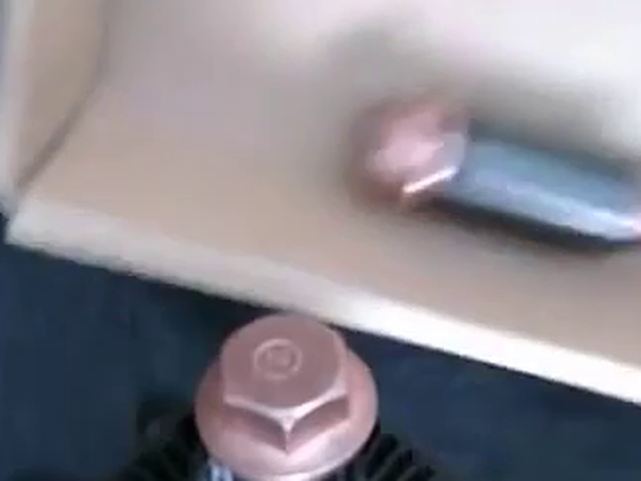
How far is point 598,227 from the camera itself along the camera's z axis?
165mm

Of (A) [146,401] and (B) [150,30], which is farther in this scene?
(A) [146,401]

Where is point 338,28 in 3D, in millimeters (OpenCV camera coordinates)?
(3, -36, 157)

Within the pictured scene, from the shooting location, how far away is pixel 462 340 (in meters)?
0.147

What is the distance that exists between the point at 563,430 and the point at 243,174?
0.093 meters

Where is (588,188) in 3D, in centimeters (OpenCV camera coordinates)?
(5.0, -1.0, 16.4)

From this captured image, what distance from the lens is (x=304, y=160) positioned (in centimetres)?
16.8

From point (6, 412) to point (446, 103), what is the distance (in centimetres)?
11.5

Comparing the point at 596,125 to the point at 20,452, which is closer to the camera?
the point at 596,125

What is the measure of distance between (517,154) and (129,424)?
103mm

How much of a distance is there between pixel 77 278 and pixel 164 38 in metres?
0.053

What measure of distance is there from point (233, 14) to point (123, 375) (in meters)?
0.081

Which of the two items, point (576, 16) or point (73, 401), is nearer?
point (576, 16)

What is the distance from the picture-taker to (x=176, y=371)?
7.54 inches

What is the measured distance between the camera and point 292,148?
6.60 inches

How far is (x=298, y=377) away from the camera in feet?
0.339

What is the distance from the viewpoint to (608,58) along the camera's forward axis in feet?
0.518

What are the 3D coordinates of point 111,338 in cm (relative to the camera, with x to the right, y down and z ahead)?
(-4.4, 2.0, 18.8)

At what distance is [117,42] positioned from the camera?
16.1 cm

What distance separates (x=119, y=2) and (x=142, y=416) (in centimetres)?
8.8

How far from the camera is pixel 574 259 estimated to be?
0.172m
